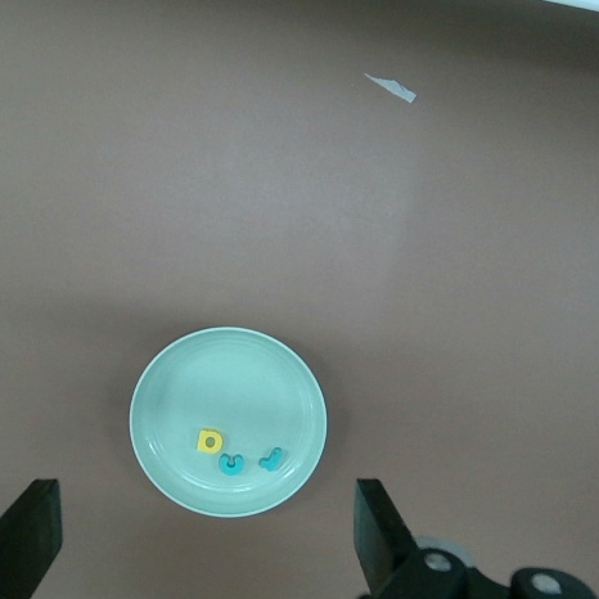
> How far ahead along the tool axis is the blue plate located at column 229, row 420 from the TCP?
About 13.7 inches.
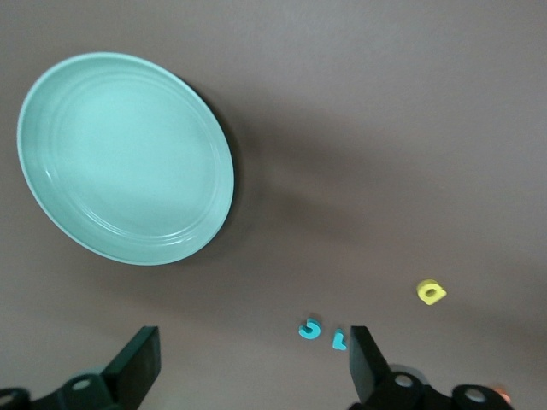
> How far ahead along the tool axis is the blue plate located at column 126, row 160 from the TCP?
About 6.4 inches.
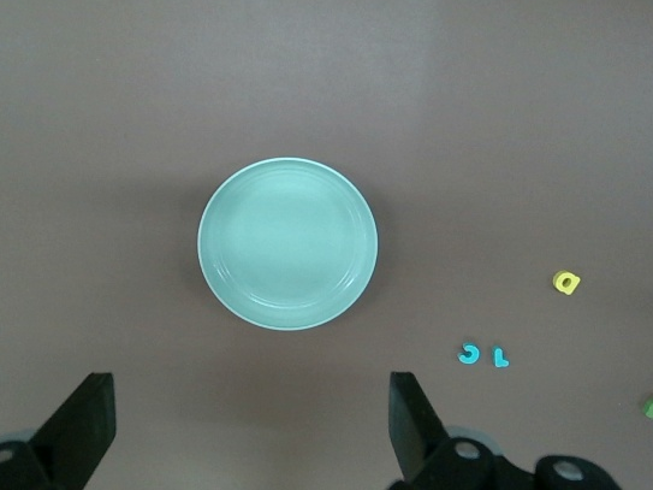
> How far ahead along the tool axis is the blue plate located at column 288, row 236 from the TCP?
About 14.6 inches.
